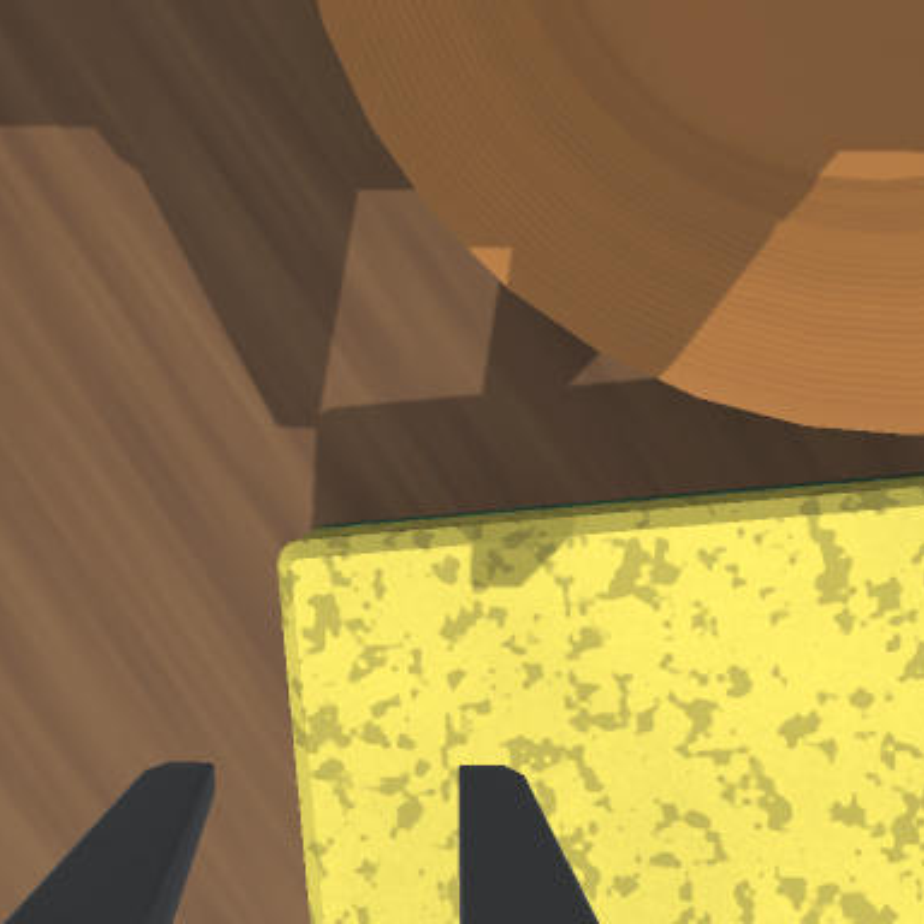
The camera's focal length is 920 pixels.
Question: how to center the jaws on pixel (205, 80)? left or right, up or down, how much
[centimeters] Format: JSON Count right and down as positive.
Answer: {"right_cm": -2.4, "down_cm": -6.3}

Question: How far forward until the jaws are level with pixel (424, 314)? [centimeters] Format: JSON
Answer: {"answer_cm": 6.0}

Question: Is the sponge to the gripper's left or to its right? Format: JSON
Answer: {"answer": "right"}

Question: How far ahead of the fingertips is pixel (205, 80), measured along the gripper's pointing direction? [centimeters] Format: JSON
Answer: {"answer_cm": 7.1}

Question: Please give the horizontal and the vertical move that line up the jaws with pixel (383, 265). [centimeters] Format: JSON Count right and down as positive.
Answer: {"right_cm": 0.1, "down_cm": -3.8}

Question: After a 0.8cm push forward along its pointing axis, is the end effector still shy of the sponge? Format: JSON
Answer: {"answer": true}

